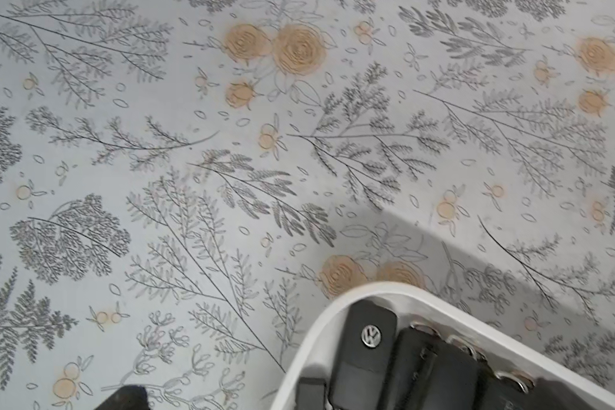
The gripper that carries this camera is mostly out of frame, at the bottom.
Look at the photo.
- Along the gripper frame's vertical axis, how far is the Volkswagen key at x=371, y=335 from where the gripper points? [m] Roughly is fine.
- down 0.11 m
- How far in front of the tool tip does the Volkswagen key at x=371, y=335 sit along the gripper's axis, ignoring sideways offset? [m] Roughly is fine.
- 0.12 m
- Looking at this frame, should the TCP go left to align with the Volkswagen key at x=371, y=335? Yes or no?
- no
